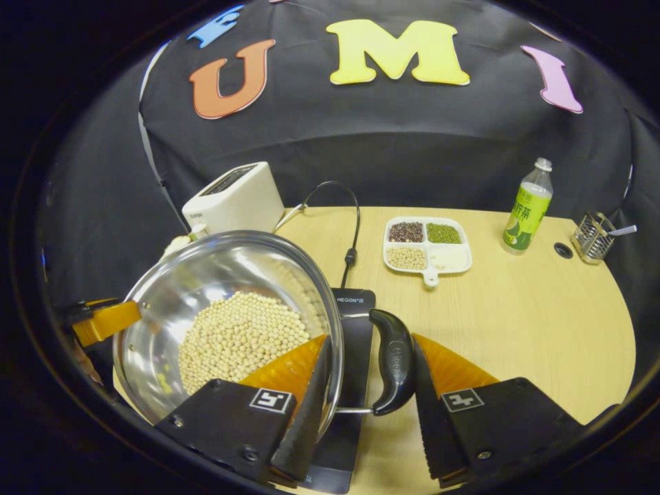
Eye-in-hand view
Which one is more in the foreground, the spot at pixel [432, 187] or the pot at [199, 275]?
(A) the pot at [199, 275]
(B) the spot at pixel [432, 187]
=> (A)
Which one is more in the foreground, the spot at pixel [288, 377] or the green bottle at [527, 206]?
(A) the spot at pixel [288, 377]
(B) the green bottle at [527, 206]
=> (A)
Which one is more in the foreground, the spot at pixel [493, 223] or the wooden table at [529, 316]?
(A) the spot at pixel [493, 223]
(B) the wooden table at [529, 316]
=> (B)
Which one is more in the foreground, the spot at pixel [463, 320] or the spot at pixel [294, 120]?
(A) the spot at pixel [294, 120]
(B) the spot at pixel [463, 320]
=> (B)
